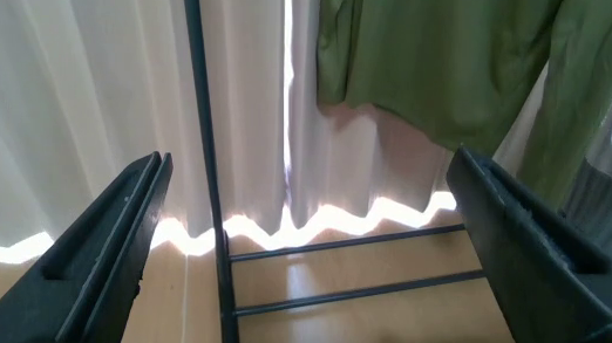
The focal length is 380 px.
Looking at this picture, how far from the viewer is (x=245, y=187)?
3.393 feet

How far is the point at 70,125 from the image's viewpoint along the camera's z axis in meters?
0.821

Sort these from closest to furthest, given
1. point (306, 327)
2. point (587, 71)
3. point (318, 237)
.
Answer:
point (587, 71) < point (306, 327) < point (318, 237)

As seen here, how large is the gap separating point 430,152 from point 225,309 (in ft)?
2.171

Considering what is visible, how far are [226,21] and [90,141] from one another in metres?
0.413

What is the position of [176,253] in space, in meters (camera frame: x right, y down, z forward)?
(-0.350, 0.219, 0.989)

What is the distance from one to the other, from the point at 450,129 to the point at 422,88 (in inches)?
3.73

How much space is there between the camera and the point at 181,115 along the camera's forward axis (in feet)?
2.688

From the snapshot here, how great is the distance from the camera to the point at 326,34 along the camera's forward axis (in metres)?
0.795

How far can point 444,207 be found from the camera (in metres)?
1.164

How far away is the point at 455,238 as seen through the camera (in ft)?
3.593

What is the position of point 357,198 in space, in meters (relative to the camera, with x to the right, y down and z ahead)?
(0.137, 0.076, 1.086)

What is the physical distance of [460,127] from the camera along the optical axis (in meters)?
0.696

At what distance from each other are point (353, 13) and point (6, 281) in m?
1.035

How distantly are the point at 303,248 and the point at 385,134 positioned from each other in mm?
374

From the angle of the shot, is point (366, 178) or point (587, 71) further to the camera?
point (366, 178)

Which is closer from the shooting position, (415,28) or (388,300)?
(415,28)

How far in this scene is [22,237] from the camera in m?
0.960

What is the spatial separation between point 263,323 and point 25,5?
2.642 ft

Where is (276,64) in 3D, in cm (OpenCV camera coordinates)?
(-6.7, -22.4, 80.4)

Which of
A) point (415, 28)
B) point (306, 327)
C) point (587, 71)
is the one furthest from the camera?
point (306, 327)

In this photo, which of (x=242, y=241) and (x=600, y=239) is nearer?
(x=600, y=239)

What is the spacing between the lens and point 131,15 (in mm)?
723
